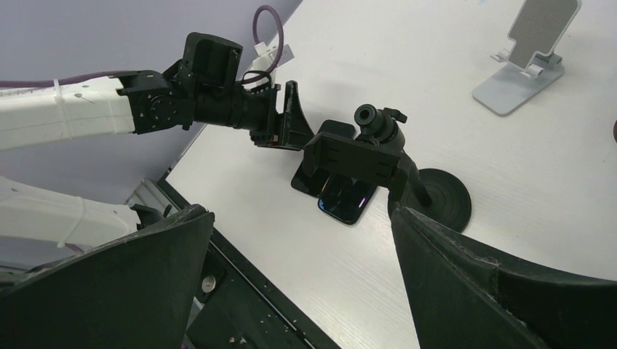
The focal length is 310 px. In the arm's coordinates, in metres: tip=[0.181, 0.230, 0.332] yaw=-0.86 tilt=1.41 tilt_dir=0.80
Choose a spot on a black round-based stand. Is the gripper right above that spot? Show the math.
Black round-based stand: at (448, 210)
Where the gripper would land: (417, 298)
Error right in the image ≈ 0.059 m
Error up in the image ≈ 0.106 m
Image right, in the arm's axes = (cos(yaw), sin(yaw)) = (cos(-0.86), sin(-0.86)) = (0.652, -0.758)
Image up, in the arm's axes = (-sin(yaw), cos(yaw)) = (0.758, 0.652)
Move = error right × image right + error up × image up = 0.059 × (0.652, -0.758) + 0.106 × (0.758, 0.652) = (0.119, 0.024) m
Target = tip + move = (0.181, 0.230) + (0.119, 0.024) = (0.300, 0.254) m
Length of the move = √(0.119² + 0.024²) = 0.121 m
Lined up (within 0.02 m)? 0.121 ≥ 0.02, so no
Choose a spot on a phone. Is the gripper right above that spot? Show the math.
Phone: at (345, 195)
Where the gripper would land: (417, 298)
Error right in the image ≈ -0.085 m
Error up in the image ≈ 0.159 m
Image right, in the arm's axes = (cos(yaw), sin(yaw)) = (cos(-0.86), sin(-0.86)) = (0.652, -0.758)
Image up, in the arm's axes = (-sin(yaw), cos(yaw)) = (0.758, 0.652)
Move = error right × image right + error up × image up = -0.085 × (0.652, -0.758) + 0.159 × (0.758, 0.652) = (0.065, 0.168) m
Target = tip + move = (0.181, 0.230) + (0.065, 0.168) = (0.246, 0.398) m
Length of the move = √(0.065² + 0.168²) = 0.180 m
Lined up (within 0.02 m)? 0.180 ≥ 0.02, so no
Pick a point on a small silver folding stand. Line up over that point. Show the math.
Small silver folding stand: at (532, 70)
Where the gripper would land: (417, 298)
Error right in the image ≈ 0.203 m
Error up in the image ≈ 0.269 m
Image right, in the arm's axes = (cos(yaw), sin(yaw)) = (cos(-0.86), sin(-0.86)) = (0.652, -0.758)
Image up, in the arm's axes = (-sin(yaw), cos(yaw)) = (0.758, 0.652)
Move = error right × image right + error up × image up = 0.203 × (0.652, -0.758) + 0.269 × (0.758, 0.652) = (0.336, 0.022) m
Target = tip + move = (0.181, 0.230) + (0.336, 0.022) = (0.517, 0.252) m
Length of the move = √(0.336² + 0.022²) = 0.337 m
Lined up before moving (within 0.02 m)? 0.337 ≥ 0.02, so no
